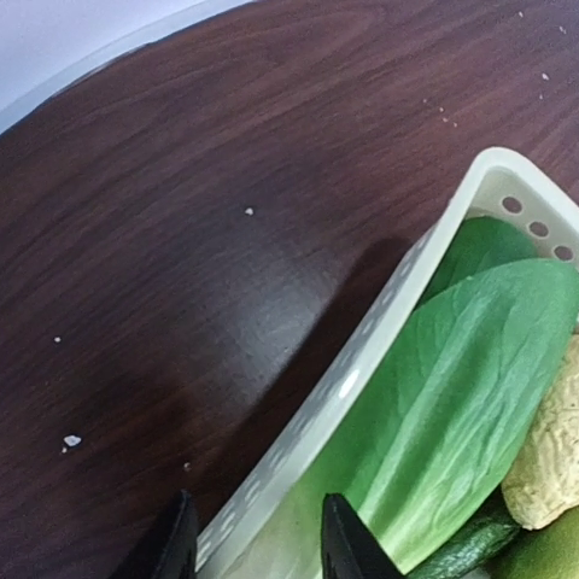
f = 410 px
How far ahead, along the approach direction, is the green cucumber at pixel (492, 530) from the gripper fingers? 1.8 cm
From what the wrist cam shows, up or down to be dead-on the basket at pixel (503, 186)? up
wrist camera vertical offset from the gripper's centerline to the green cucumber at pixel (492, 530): down by 5.4 cm
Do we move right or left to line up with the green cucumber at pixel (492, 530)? right
